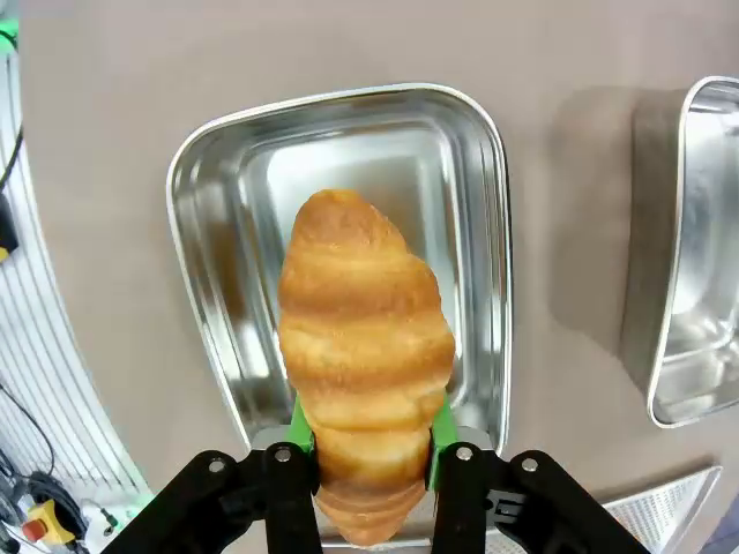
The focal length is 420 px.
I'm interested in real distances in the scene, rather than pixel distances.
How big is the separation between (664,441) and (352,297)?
310 mm

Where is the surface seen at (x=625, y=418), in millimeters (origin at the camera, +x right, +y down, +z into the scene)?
(181, 95, 249)

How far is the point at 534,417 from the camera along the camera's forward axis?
0.813 feet

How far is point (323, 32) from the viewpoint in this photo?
174 millimetres

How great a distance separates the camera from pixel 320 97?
0.133 metres

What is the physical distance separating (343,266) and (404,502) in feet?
0.240

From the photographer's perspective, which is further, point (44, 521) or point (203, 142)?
point (44, 521)

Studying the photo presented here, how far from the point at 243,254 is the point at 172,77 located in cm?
10.3

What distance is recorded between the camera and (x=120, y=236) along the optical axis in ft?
0.703

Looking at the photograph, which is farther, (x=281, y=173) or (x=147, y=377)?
(x=147, y=377)

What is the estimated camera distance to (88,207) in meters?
0.208

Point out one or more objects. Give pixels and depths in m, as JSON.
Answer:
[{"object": "bread", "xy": [364, 346], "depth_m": 0.101}]

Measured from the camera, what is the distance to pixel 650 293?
0.177 metres

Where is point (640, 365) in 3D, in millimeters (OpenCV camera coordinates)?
(146, 43, 191)

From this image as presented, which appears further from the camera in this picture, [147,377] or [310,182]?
[147,377]

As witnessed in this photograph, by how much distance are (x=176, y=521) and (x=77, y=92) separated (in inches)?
9.25

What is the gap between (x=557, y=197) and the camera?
0.648 feet

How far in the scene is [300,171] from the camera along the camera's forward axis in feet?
0.632
